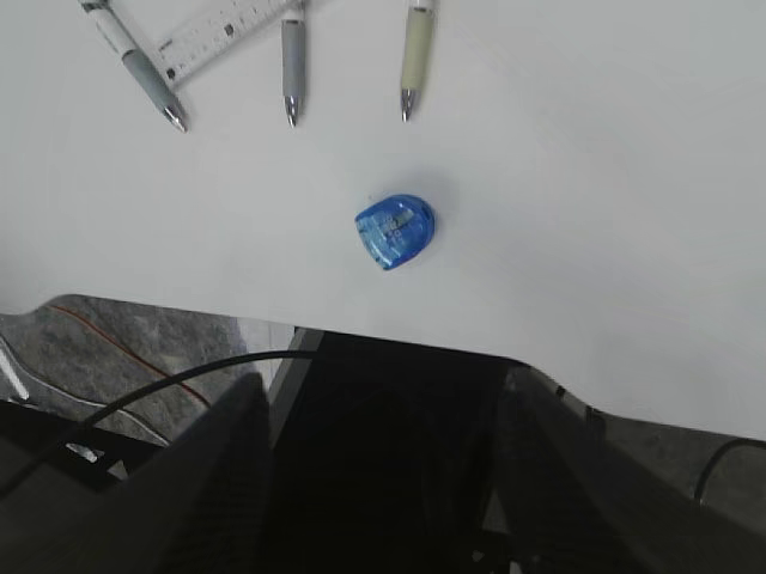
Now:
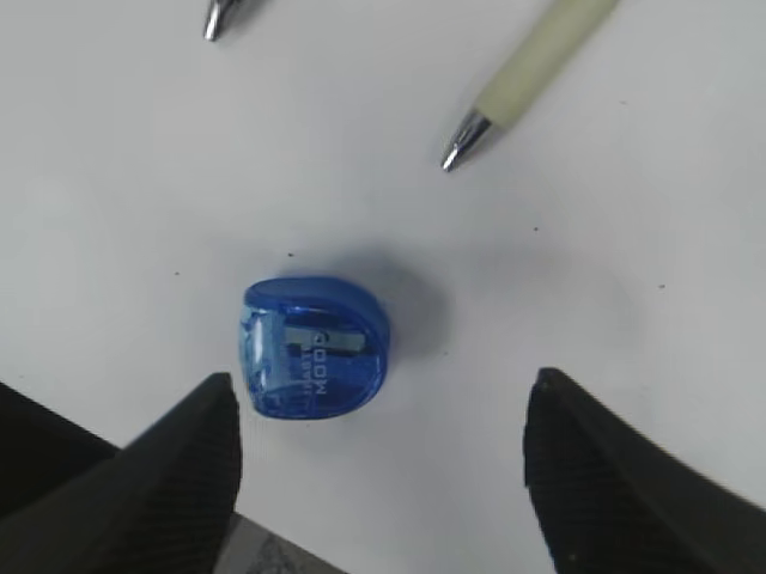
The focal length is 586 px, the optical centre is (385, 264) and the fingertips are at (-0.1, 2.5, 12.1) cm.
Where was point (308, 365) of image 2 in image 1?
[395, 240]
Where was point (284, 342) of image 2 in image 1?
[381, 235]
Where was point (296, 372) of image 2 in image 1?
[392, 245]
